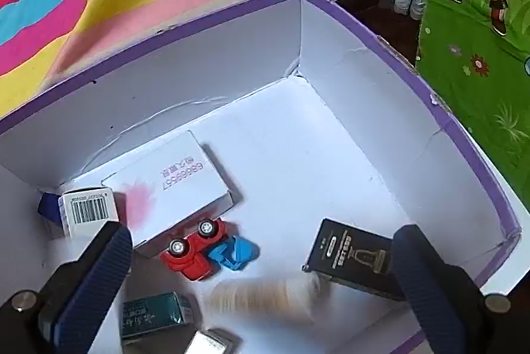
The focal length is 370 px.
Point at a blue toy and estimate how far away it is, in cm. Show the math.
Pixel: (236, 252)
Opposite edges: (218, 265), (250, 240)
Span in the image = √((250 - 218)² + (265 - 240)²) = 41 px
True span ≈ 3.1 cm
Distance from the camera = focal length × true span / span in the image = 370 × 3.1 / 41 = 28.0 cm
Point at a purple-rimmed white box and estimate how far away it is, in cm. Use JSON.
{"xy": [451, 126], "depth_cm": 20.8}
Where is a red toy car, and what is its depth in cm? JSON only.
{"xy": [194, 249], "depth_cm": 25.3}
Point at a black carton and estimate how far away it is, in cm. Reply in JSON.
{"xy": [350, 255], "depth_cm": 23.7}
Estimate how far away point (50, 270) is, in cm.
25.3
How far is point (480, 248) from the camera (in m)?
0.20
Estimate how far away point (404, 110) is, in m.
0.24
